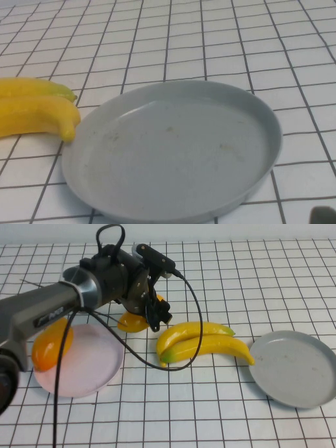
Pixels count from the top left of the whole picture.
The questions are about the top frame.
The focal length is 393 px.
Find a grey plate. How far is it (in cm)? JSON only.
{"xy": [170, 149], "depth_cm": 36.1}
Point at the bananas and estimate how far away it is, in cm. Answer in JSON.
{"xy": [21, 107], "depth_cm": 38.6}
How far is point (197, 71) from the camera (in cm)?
47.0
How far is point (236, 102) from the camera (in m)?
0.39
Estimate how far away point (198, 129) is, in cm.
37.9
